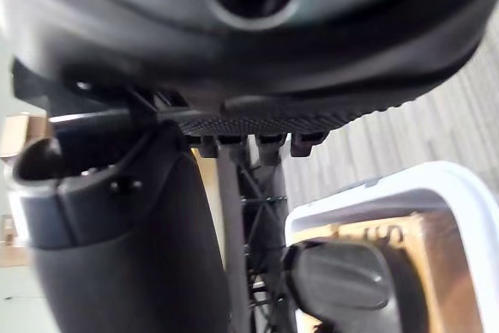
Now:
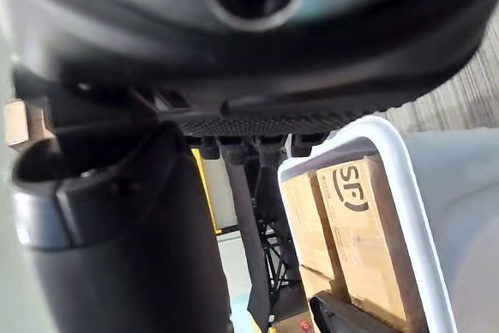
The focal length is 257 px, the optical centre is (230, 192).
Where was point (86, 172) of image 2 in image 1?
on the gripper
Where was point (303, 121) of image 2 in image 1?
on the gripper
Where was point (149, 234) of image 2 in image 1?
on the gripper
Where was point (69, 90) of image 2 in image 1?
on the gripper
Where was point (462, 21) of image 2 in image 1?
on the gripper
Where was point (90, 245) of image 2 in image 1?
on the gripper
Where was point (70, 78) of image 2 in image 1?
on the gripper
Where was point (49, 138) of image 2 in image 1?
on the gripper
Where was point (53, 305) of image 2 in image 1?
on the gripper
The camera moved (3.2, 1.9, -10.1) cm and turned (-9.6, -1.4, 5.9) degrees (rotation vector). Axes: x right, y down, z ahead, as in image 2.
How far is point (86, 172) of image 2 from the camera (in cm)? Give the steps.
Same point in image 1: it moves with the camera, so can't triangulate
Depth by eye: about 5.2 cm
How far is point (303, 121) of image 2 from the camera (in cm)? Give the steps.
Same point in image 1: it moves with the camera, so can't triangulate
Depth by eye: about 7.2 cm
